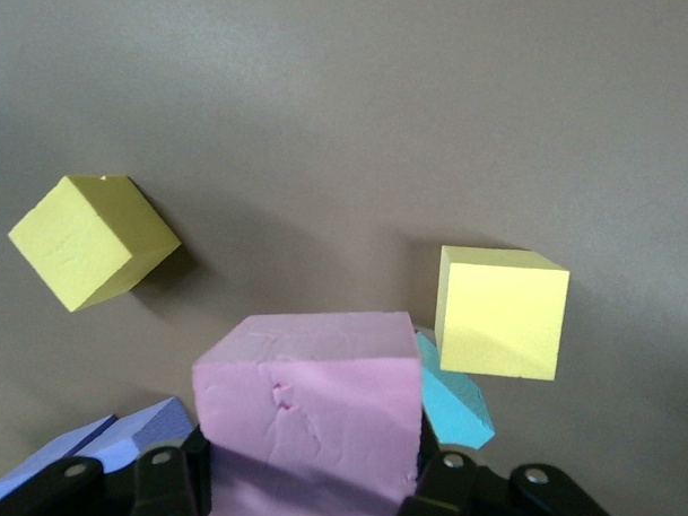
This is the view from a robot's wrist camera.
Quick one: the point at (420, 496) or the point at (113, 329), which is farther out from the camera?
the point at (113, 329)
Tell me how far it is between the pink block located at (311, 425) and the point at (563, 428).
252 millimetres
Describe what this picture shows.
Several colored foam-like blocks sit on a plain gray surface, with black gripper fingers visible along the bottom edge.
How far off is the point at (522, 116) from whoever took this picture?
268 millimetres
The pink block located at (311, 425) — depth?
115 millimetres
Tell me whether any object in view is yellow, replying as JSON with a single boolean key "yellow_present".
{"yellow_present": true}
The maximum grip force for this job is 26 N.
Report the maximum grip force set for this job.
The maximum grip force is 26 N.
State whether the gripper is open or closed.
The gripper is open, with its fingers apart on either side of a block.
